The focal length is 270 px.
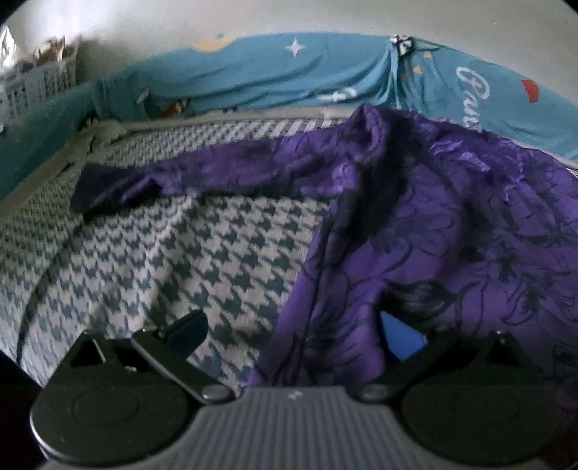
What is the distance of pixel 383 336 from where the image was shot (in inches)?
4.97

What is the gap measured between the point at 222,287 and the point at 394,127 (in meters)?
0.288

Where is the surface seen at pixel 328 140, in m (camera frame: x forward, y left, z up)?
(0.303, -0.040, 0.129)

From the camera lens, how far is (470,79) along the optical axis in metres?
0.369

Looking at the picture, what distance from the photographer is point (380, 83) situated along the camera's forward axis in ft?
1.341

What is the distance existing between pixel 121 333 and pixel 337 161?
24.7cm

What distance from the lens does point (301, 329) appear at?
0.141 m

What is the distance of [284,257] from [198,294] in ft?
0.227

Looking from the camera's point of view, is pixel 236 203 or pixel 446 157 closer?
pixel 236 203

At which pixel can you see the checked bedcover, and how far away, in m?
(163, 268), 0.187 m

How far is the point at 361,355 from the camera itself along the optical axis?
0.409 ft

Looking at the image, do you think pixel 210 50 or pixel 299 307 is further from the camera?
pixel 210 50

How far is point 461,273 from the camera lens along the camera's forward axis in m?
0.158

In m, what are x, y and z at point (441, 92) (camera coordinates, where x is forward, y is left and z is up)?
(0.396, -0.278, 0.297)

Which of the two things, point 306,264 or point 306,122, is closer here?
point 306,264

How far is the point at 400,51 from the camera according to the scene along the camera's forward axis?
1.229 feet

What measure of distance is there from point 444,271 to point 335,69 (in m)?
0.431

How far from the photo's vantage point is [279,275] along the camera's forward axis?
19.1 cm
